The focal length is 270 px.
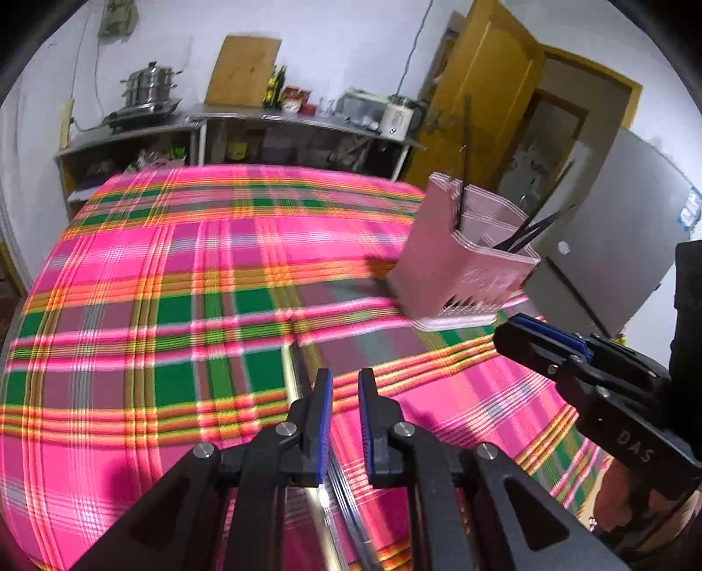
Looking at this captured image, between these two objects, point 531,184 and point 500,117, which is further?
point 531,184

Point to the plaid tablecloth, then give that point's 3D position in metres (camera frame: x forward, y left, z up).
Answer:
(176, 285), at (0.232, 0.174, 0.022)

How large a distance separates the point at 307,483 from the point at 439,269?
23.0 centimetres

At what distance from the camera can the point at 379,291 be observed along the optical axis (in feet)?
1.021

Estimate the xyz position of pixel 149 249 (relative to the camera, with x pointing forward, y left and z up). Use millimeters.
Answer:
(253, 237, 69)

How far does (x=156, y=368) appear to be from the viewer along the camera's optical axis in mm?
174

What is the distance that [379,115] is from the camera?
3.990 ft

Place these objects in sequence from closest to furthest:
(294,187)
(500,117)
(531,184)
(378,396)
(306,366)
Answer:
(378,396) < (306,366) < (294,187) < (500,117) < (531,184)

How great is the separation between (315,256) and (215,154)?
4.286 feet

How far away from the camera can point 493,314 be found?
1.097 ft

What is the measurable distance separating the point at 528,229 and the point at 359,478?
0.279m

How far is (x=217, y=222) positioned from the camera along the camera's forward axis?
0.321m

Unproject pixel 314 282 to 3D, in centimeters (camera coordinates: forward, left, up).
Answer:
(29.1, 3.6, 2.7)

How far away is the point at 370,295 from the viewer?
0.302m

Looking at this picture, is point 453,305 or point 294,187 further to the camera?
point 294,187

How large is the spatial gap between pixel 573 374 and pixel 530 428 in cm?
20.6

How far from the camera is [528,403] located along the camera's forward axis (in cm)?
25.6

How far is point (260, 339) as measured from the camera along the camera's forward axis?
224mm
